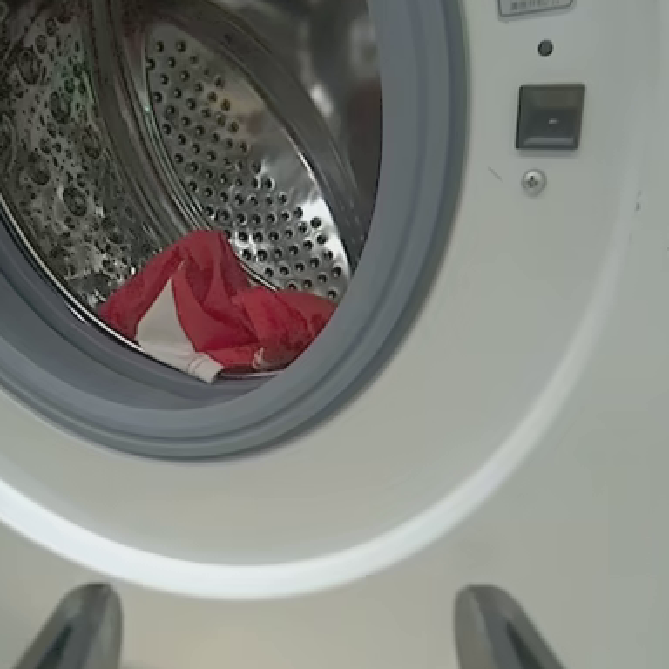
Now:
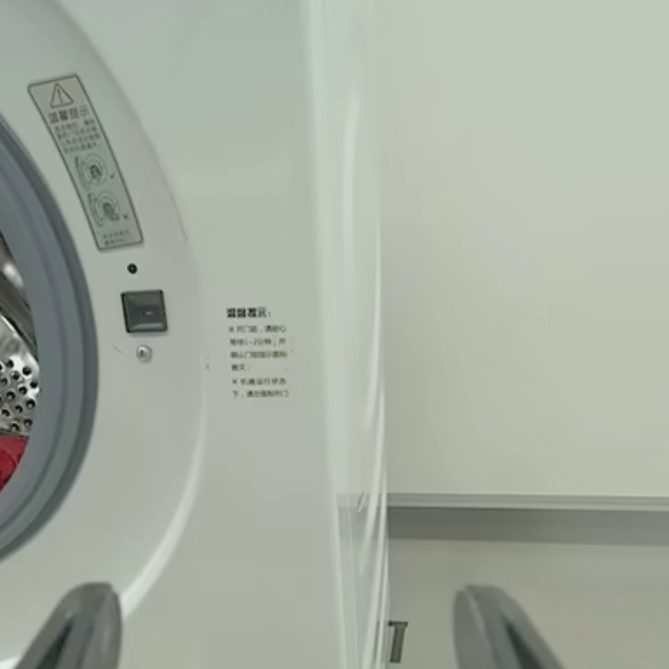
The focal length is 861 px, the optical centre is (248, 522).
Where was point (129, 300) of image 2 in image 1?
[530, 98]
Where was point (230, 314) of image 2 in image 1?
out of view
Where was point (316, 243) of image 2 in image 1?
out of view
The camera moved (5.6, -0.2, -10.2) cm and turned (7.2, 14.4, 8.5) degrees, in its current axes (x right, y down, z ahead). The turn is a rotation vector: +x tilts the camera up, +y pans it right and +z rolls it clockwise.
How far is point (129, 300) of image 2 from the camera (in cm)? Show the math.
Match in image 1: (530, 98)
Lens distortion: small
Without the rotation = (530, 98) rotated by (-7.2, -14.4, -8.5) degrees = (245, 221)
Disparity in x = 245 − 129 = 116 px
Pixels from centre = 245 − 248 = -3 px
Depth = (focal length × move right − pixels from centre × move ahead) ÷ disparity = (861 × 5.6 − (-3) × (-10.2)) ÷ 116 = (4821.6 − 30.6) ÷ 116 = 4791 ÷ 116 = 41.3 cm
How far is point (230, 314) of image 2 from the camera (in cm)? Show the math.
Match in image 1: out of view, so can't triangulate
Depth ≈ 38.3 cm
